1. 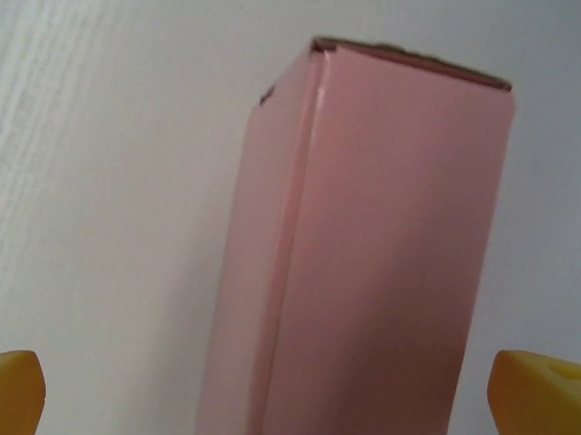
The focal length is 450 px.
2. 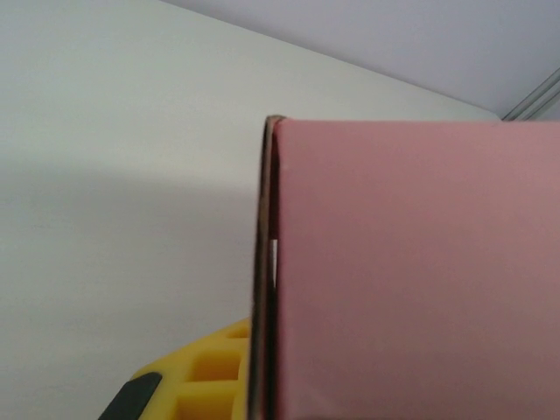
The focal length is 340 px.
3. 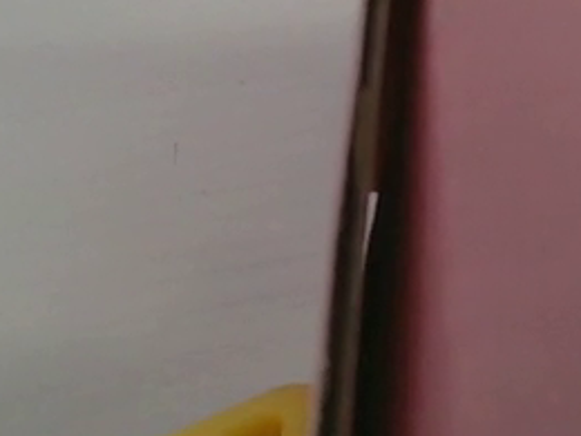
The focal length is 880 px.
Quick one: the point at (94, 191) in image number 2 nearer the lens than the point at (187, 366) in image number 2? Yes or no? No.
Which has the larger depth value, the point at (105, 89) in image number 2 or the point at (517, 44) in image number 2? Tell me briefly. The point at (517, 44) in image number 2 lies farther out.
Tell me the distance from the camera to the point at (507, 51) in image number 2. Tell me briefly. Approximately 65.1 cm.
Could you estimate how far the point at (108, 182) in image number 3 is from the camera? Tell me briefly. 14.9 cm or so.
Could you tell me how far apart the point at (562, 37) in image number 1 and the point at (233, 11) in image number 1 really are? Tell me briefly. Roughly 14.1 cm.
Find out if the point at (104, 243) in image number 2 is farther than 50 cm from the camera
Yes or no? No.
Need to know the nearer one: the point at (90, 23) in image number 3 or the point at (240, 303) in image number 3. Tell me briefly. The point at (240, 303) in image number 3 is in front.
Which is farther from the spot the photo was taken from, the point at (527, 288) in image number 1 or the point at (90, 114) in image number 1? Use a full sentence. The farther one is the point at (527, 288) in image number 1.
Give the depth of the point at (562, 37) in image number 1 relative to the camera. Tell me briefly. Around 19.4 cm.
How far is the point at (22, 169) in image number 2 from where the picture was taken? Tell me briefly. I'd estimate 23.9 cm.
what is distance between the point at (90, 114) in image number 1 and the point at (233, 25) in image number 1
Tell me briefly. I'd say 6.2 cm.
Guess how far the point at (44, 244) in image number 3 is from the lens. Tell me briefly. About 14.5 cm.
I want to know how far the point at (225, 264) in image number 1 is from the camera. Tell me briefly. Roughly 16.6 cm from the viewpoint.
